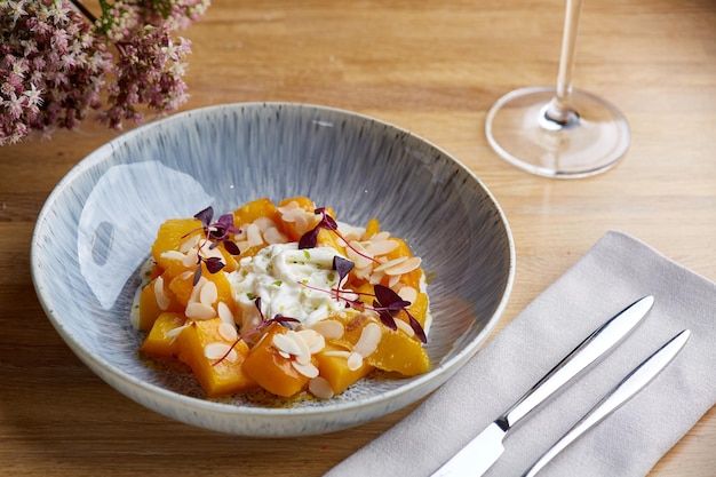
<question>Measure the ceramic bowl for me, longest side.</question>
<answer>221 millimeters</answer>
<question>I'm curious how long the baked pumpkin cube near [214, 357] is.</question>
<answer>33 millimeters</answer>
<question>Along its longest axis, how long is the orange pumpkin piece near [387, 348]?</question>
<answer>43 millimeters</answer>
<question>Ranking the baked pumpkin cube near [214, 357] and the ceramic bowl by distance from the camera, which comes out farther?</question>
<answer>The ceramic bowl</answer>
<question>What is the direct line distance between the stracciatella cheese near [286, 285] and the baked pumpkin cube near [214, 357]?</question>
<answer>52 millimeters</answer>
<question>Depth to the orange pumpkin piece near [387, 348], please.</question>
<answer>567 millimeters</answer>
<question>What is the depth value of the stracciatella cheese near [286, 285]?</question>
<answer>590 millimeters</answer>
